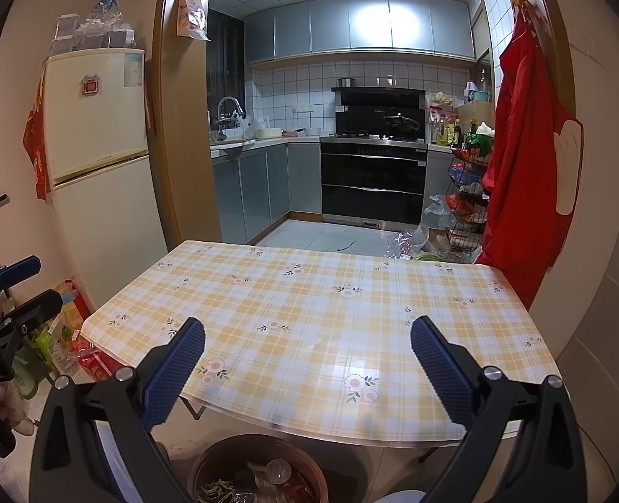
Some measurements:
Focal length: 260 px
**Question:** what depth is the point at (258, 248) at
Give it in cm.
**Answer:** Estimated at 89.8 cm.

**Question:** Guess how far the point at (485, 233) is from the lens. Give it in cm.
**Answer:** The depth is 91.0 cm.

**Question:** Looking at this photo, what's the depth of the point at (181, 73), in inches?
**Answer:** Close to 34.2 in.

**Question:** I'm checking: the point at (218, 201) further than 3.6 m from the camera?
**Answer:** Nope

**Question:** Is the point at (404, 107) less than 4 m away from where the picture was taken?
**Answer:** Yep

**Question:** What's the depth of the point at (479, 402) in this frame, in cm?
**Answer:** Looks like 5.9 cm.

